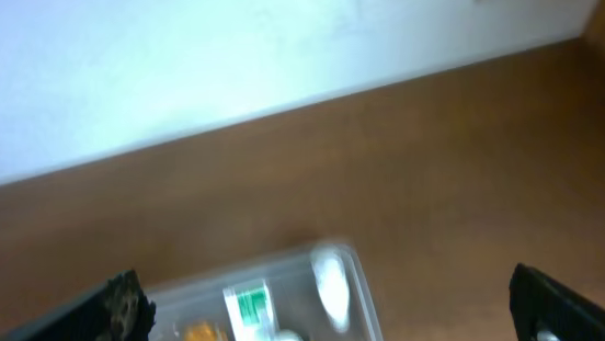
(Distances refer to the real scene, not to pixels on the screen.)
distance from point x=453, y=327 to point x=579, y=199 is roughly 26 cm
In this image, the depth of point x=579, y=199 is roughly 48 cm.
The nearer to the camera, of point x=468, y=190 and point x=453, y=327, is point x=453, y=327.
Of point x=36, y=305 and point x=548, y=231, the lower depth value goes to point x=548, y=231.
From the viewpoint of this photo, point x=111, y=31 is 50 cm away.
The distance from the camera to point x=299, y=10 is 52 cm.
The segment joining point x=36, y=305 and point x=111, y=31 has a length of 43 cm.
